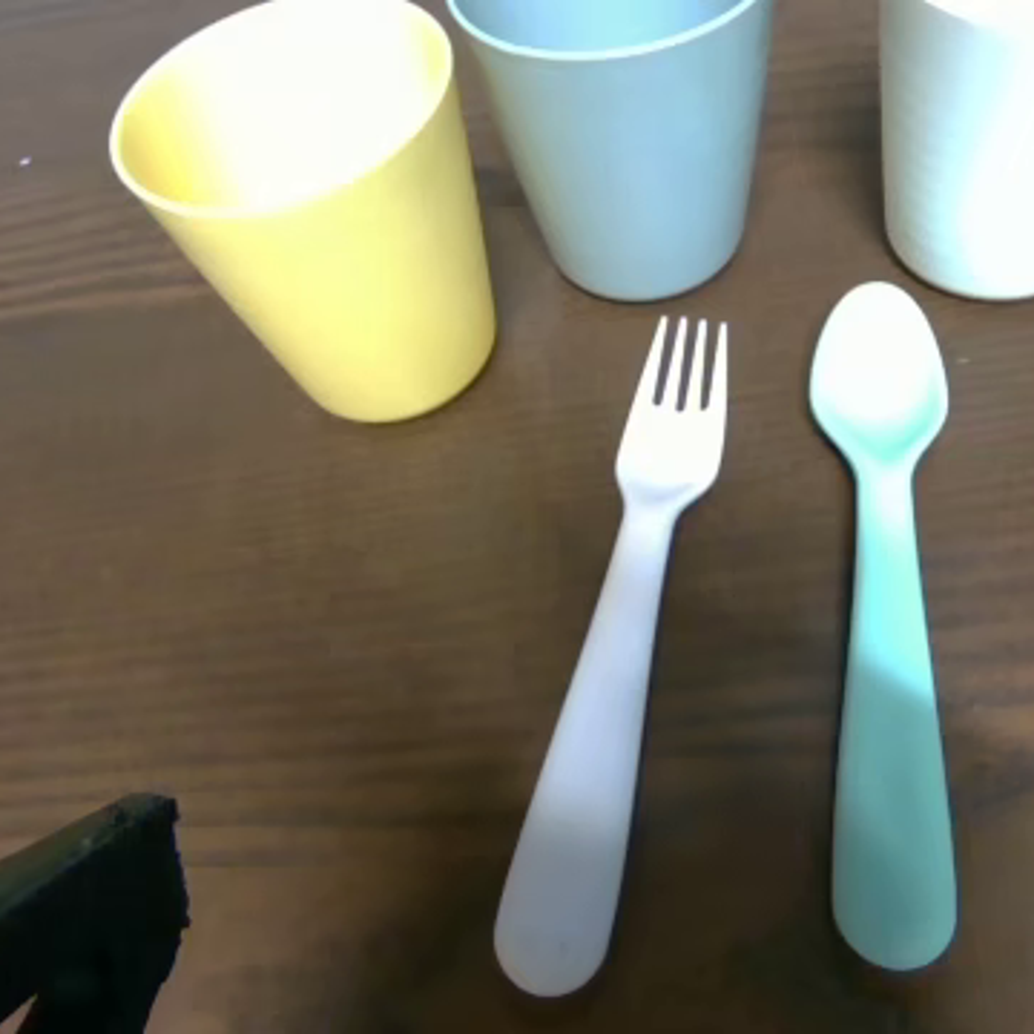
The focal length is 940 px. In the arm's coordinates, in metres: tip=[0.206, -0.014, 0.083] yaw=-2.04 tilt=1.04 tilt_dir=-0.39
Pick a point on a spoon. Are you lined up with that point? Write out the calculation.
Spoon: pixel (877, 369)
Spot straight below the gripper: (667, 977)
Error right in the image ≈ 0.058 m
Error up in the image ≈ 0.139 m
Image right, in the arm's axes = (cos(yaw), sin(yaw)) = (cos(-2.04), sin(-2.04)) = (-0.452, -0.892)
Image up, in the arm's axes = (-sin(yaw), cos(yaw)) = (0.892, -0.452)
Move = error right · image right + error up · image up = 0.058 · (-0.452, -0.892) + 0.139 · (0.892, -0.452) = (0.098, -0.115) m
New position = tip + move = (0.206, -0.014) + (0.098, -0.115) = (0.304, -0.129) m
Distance to move = √(0.098² + (-0.115)²) = 0.151 m
Lined up (within 0.02 m)? 0.151 ≥ 0.02, so no
